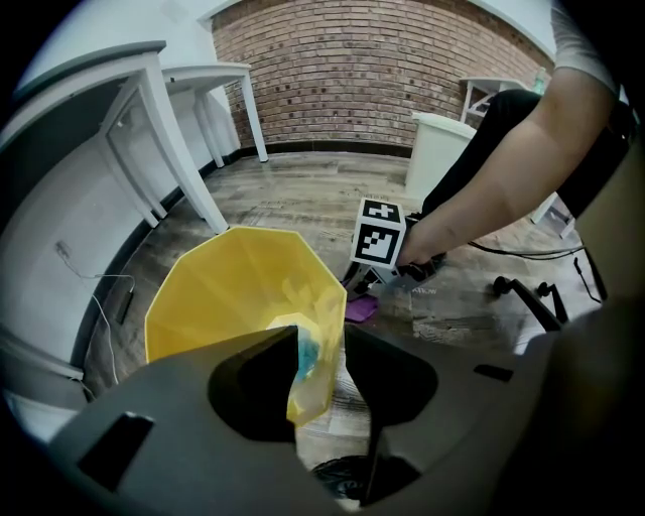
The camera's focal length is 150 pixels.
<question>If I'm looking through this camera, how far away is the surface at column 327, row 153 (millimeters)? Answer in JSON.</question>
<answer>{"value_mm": 1134}</answer>
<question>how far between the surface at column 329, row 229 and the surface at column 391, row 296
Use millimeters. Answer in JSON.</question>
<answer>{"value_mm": 335}</answer>
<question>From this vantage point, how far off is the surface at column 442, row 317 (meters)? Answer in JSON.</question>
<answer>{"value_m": 0.355}</answer>
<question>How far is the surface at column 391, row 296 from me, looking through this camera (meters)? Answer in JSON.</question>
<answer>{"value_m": 0.411}</answer>
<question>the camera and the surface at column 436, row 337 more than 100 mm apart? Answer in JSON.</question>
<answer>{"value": true}</answer>
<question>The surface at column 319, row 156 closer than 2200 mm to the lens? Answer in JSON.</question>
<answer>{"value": true}</answer>
